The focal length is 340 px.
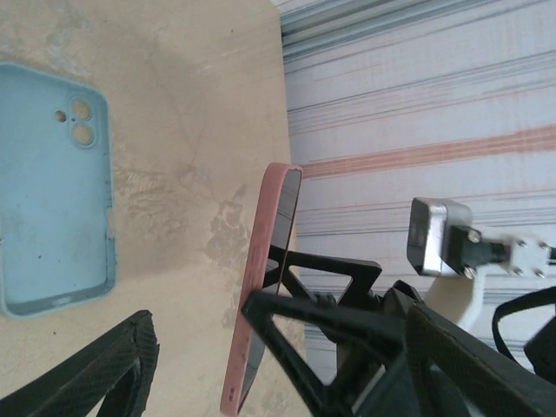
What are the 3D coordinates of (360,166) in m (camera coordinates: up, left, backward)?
(0.069, -0.150, -0.588)

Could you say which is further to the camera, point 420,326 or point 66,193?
point 66,193

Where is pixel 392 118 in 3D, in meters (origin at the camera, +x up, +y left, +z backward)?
(0.146, -0.197, -0.564)

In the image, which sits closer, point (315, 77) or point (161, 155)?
point (161, 155)

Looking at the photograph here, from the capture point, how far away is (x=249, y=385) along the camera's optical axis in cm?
20.1

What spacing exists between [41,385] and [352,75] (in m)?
0.62

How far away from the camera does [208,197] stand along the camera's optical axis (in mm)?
367

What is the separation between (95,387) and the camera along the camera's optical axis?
0.07 metres

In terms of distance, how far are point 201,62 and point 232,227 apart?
0.621ft

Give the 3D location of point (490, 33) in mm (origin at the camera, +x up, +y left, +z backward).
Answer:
(258, -322, -499)

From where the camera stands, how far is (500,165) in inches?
19.59

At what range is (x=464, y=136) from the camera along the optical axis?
518mm

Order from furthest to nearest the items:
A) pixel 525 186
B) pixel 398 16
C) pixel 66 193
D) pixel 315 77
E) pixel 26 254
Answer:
pixel 315 77 → pixel 398 16 → pixel 525 186 → pixel 66 193 → pixel 26 254

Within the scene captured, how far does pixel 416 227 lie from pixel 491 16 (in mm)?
481

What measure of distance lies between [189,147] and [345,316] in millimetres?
248

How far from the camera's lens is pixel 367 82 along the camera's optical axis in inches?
22.85

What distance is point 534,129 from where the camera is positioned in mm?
479

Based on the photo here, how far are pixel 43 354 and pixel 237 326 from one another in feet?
0.42

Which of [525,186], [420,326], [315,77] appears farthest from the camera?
[315,77]

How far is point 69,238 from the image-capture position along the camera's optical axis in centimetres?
22.6

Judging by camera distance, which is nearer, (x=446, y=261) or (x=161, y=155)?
(x=446, y=261)

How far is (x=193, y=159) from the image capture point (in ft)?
1.15

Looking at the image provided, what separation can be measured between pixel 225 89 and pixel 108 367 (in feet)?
1.26
